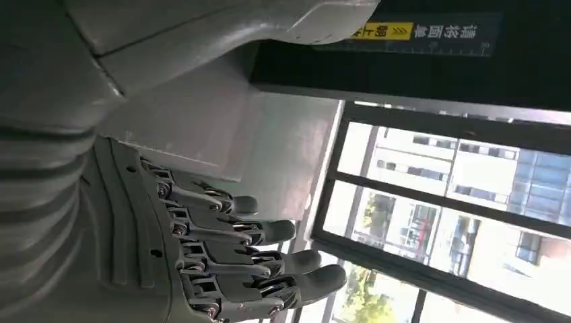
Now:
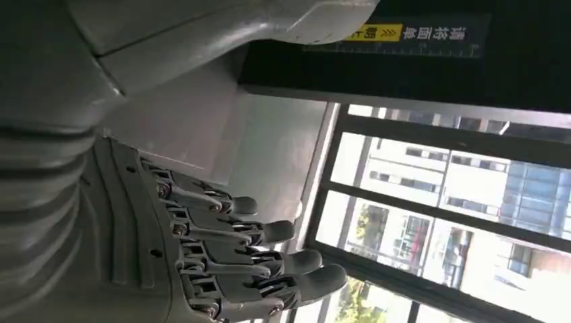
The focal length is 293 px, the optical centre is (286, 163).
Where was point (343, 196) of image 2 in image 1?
[349, 185]
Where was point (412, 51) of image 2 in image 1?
[422, 50]
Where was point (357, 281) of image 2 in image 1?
[364, 269]
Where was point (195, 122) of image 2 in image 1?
[209, 122]
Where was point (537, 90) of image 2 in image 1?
[548, 89]
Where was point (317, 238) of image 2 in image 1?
[324, 228]
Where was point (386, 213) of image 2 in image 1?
[393, 202]
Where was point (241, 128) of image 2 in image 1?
[252, 126]
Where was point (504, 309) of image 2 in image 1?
[511, 297]
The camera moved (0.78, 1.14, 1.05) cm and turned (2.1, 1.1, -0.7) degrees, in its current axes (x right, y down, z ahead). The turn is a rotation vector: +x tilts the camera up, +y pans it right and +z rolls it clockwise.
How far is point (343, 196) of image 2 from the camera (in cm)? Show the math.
In image 1: (349, 185)
Lens distortion: small
Without the rotation = (349, 185) rotated by (-2.1, -1.1, 0.7) degrees = (343, 196)
Shift in x = 343 - 343 = 0 px, too small to triangulate
Estimated depth ≈ 250.4 cm
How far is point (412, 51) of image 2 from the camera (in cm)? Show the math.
In image 1: (422, 50)
Lens distortion: small
Without the rotation = (422, 50) rotated by (-2.1, -1.1, 0.7) degrees = (415, 65)
Shift in y = 65 - 51 = 14 px
Pixels from centre = 65 - 163 = -98 px
Depth = (focal length · move down - pixels from centre · move ahead) / shift = (293 · 1.14 - (-98) · 1.05) / 14 = (334.02 - (-102.9)) / 14 = 436.92 / 14 = 31.2 cm
